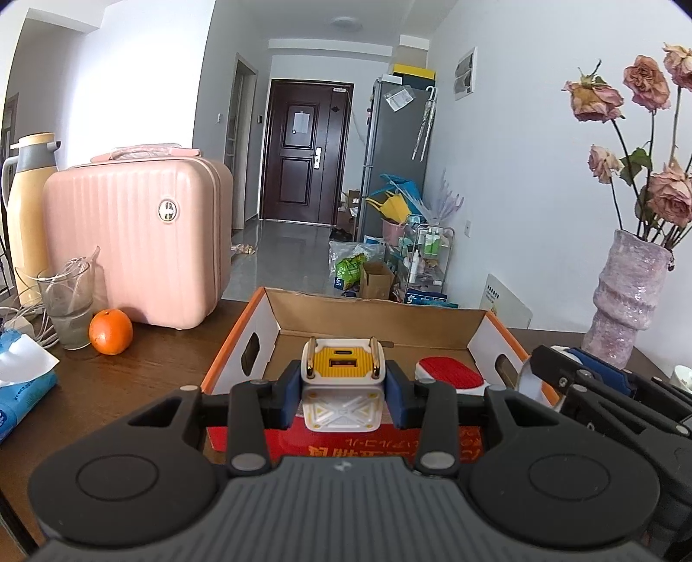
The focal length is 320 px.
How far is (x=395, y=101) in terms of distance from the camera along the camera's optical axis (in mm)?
2503

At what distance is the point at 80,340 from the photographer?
13.00 inches

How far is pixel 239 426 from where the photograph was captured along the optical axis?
0.073 m

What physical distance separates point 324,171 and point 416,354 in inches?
169.84

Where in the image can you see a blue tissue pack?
(21, 381)

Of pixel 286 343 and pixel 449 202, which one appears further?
pixel 449 202

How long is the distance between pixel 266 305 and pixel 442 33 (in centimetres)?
317.7

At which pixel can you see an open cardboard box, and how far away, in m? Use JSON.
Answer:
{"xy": [380, 316], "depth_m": 0.444}

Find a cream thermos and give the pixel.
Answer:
(25, 216)

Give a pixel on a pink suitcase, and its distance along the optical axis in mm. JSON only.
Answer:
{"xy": [133, 242], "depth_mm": 351}

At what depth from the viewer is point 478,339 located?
0.438 metres

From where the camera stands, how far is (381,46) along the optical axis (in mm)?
3393

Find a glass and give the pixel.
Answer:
(69, 303)

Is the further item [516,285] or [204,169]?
[516,285]

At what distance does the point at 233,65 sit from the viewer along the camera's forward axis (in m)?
2.553

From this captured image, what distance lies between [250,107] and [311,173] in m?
1.332

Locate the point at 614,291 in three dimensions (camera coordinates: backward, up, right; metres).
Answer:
(-0.400, -0.005, 0.452)

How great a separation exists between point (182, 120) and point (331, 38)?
2.516m

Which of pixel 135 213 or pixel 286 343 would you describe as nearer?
pixel 135 213

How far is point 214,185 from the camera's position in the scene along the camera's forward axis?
0.377 metres

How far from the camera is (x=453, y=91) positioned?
6.618 feet

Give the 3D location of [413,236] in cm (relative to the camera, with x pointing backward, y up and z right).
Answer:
(-202.1, 33.1, 44.5)
